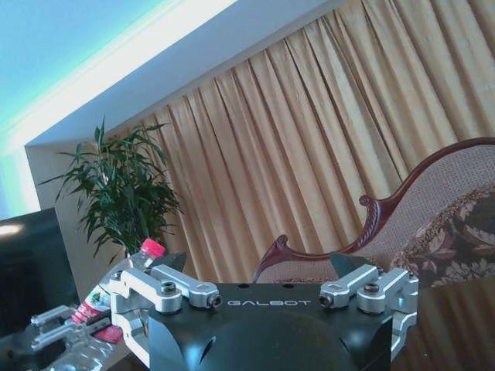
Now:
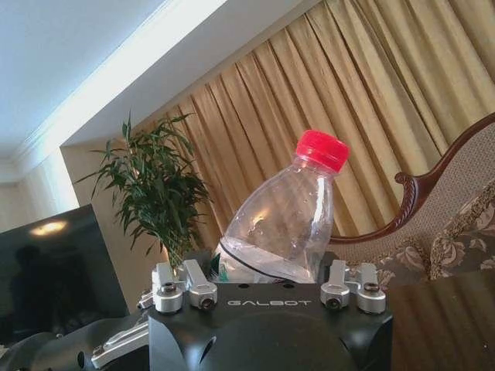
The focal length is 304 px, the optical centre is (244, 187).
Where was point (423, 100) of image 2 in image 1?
[388, 129]
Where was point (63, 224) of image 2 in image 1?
[19, 228]
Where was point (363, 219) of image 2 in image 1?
[328, 237]
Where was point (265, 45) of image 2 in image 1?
[245, 64]
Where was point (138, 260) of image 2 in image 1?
[99, 269]
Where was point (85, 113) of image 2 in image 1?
[56, 113]
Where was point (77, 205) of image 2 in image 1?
[38, 209]
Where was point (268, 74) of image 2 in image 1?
[246, 92]
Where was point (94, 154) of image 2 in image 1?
[62, 156]
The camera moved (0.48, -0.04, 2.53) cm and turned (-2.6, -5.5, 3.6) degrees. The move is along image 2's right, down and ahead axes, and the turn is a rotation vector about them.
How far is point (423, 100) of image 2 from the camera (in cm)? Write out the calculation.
In image 1: (388, 129)
Lens distortion: small
Without the rotation = (388, 129) rotated by (2.6, 5.5, -3.6) degrees = (423, 101)
Shift in y = 101 - 100 = 1 px, too small to triangulate
Estimated depth ~ 200.3 cm
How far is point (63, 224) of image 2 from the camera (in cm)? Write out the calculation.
In image 1: (19, 228)
Lens distortion: small
Without the rotation = (19, 228) rotated by (2.6, 5.5, -3.6) degrees = (65, 224)
Shift in x = 65 - 63 = 2 px, too small to triangulate
Estimated depth ~ 231.3 cm
